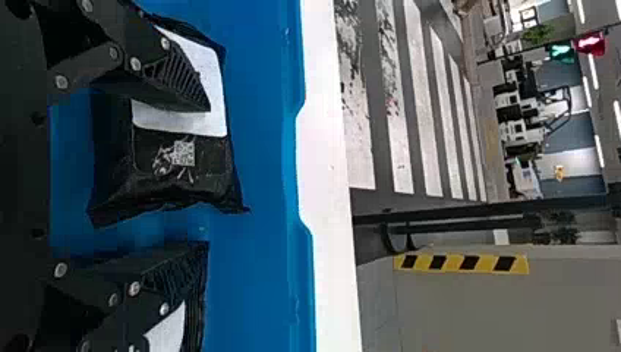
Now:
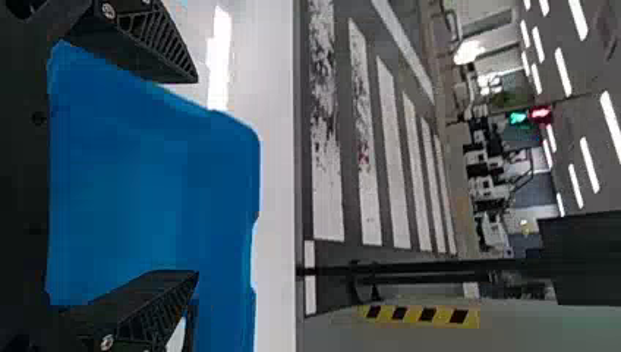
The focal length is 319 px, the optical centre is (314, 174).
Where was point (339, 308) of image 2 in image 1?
[373, 259]
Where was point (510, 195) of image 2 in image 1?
[543, 139]
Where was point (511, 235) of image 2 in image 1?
[543, 181]
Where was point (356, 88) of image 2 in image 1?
[381, 21]
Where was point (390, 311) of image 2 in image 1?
[427, 260]
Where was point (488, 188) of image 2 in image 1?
[520, 132]
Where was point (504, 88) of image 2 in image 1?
[539, 21]
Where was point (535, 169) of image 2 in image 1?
[572, 110]
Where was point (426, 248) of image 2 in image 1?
[458, 196]
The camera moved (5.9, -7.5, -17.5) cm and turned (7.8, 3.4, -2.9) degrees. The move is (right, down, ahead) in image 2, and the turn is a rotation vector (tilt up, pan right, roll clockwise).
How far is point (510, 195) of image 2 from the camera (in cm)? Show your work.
Match in image 1: (543, 139)
Lens distortion: small
With the camera's turn undone = (543, 139) rotated by (-7.8, -3.4, 2.9) degrees = (515, 194)
Parallax in x = 515 − 510 = 5 px, too small to triangulate
Depth by eye ≈ 717.7 cm
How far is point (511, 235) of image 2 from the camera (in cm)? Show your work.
Match in image 1: (543, 181)
Lens distortion: small
With the camera's turn undone = (543, 181) rotated by (-7.8, -3.4, 2.9) degrees = (517, 235)
Parallax in x = 517 − 511 = 6 px, too small to triangulate
Depth by eye ≈ 702.2 cm
